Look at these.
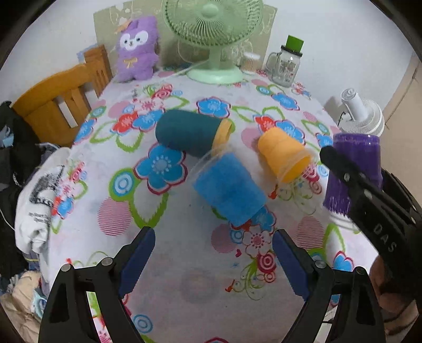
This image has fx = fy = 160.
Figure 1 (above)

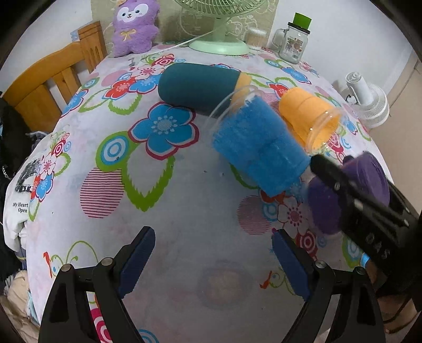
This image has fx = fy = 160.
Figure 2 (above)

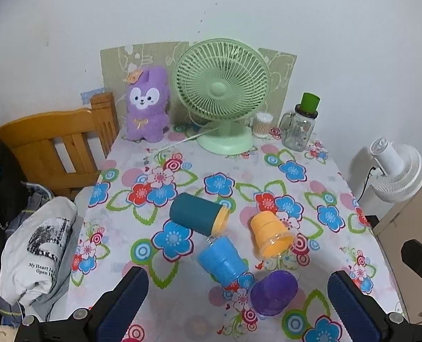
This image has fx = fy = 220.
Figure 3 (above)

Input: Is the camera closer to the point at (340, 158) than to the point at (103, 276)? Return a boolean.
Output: False
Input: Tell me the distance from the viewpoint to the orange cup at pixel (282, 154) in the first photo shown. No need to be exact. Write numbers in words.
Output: Twenty centimetres.
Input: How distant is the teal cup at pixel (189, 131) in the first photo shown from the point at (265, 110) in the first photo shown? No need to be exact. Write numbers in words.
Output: Twenty-two centimetres.
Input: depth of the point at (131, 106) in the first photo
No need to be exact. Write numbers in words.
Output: Thirty-one centimetres.
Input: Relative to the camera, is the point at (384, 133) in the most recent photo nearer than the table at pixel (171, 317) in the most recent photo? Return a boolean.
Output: False
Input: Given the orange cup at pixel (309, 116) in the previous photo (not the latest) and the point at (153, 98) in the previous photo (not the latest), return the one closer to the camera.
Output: The orange cup at pixel (309, 116) in the previous photo (not the latest).
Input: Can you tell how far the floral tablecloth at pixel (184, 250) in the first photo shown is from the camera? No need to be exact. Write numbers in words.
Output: Eighteen centimetres.
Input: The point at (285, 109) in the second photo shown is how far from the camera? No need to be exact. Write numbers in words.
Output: Nineteen centimetres.
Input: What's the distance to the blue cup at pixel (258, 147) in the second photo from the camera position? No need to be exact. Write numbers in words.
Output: Eleven centimetres.
